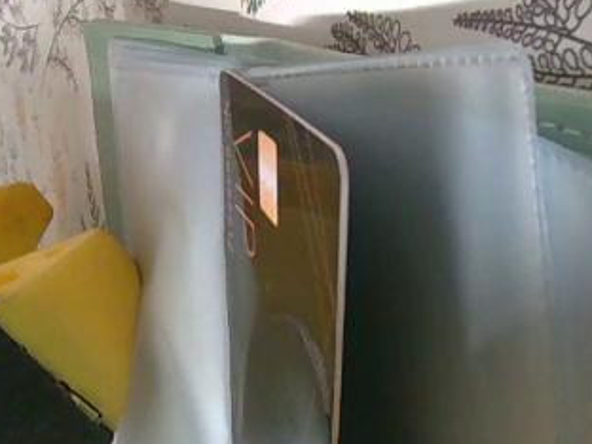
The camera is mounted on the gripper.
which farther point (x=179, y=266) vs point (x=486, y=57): point (x=179, y=266)
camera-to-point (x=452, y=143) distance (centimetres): 8.1
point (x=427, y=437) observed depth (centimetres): 9.1
